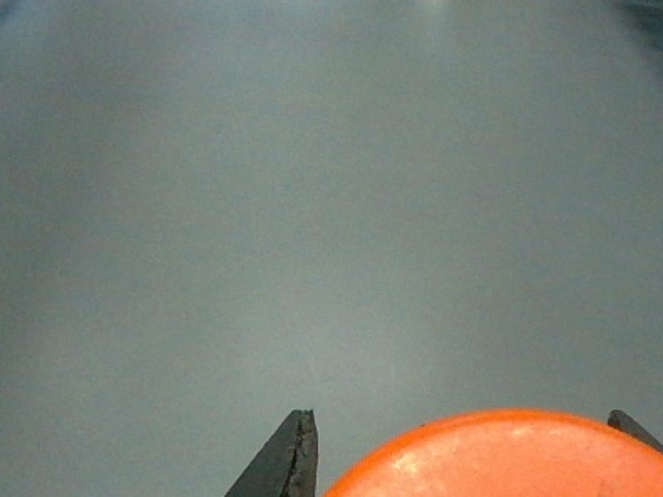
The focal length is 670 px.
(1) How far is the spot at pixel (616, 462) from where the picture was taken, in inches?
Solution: 2.4 in
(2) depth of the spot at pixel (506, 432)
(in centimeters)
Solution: 6.3 cm
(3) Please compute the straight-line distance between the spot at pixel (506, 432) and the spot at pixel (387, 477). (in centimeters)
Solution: 1.2 cm
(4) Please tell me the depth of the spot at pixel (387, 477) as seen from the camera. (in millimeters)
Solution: 62 mm
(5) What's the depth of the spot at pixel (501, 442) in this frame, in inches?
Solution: 2.5 in
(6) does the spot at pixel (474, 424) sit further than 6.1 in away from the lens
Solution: No
